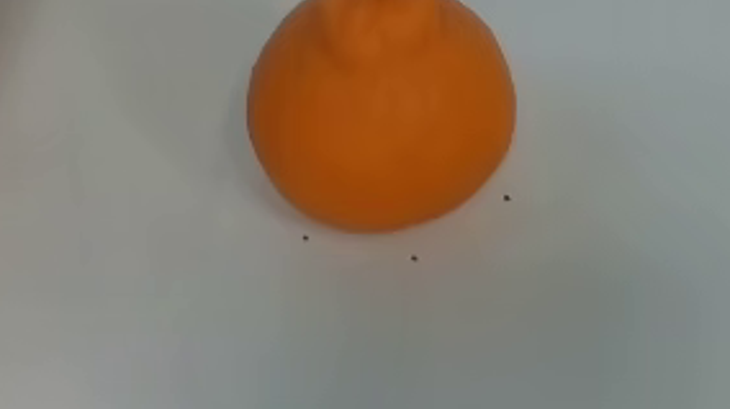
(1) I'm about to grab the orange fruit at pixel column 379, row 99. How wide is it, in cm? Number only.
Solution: 8.0
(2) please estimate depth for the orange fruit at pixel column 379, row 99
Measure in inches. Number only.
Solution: 17.6
